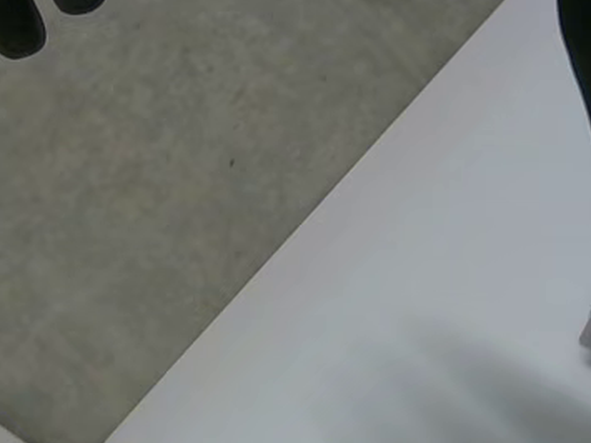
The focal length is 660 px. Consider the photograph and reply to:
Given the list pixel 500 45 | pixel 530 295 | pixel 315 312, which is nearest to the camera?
pixel 530 295

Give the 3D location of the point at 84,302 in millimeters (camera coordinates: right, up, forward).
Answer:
(-217, -83, 666)

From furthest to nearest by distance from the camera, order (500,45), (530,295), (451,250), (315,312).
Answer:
(500,45)
(315,312)
(451,250)
(530,295)

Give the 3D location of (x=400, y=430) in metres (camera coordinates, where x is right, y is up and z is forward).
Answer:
(0.056, -0.112, 0.354)

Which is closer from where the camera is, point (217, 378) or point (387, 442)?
point (387, 442)

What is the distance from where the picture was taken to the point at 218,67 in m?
0.657

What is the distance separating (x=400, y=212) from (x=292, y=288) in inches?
5.03

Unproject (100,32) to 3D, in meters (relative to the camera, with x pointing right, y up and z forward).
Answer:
(-0.189, 0.184, 0.623)

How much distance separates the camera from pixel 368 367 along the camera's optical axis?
16.53 inches

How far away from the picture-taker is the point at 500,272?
0.386m

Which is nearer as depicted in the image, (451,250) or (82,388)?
(451,250)

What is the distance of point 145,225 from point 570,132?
41.5cm

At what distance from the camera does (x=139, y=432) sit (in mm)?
636

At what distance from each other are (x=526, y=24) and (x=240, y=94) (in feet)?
0.932

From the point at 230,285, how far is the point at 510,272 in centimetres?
37.7

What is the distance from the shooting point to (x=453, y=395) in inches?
13.58

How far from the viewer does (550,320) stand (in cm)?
33.1

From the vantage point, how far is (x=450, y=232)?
1.506ft

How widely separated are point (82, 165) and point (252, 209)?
0.178m

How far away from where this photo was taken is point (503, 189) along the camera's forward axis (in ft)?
1.452

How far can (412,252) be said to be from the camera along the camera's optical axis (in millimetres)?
479

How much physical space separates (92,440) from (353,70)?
1.579 ft

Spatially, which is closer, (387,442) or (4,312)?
(387,442)
